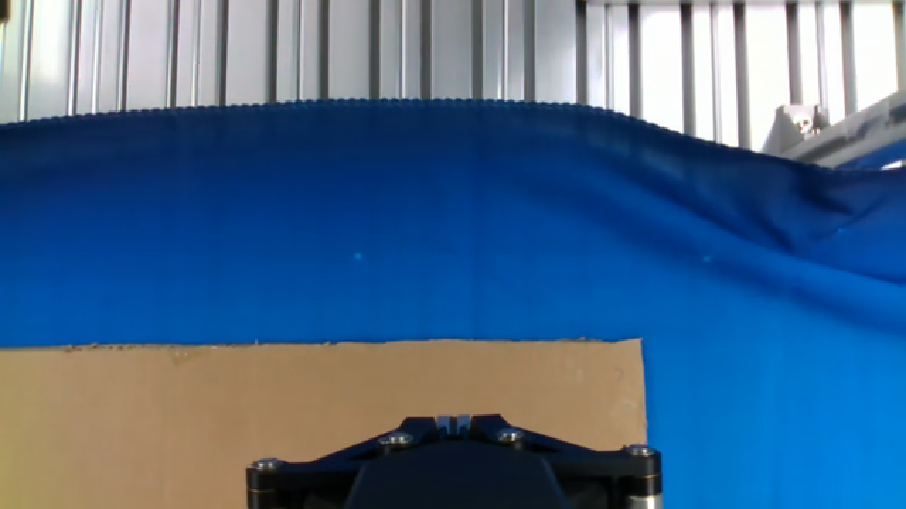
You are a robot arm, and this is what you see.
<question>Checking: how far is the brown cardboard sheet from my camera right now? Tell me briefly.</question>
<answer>Close to 0.478 m.</answer>
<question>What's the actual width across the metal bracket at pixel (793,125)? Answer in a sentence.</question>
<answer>I'd estimate 0.031 m.</answer>
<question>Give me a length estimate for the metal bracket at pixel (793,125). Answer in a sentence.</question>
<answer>It's 0.046 m long.</answer>
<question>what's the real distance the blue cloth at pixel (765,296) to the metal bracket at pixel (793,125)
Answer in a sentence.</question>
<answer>It comes to 0.130 m.</answer>
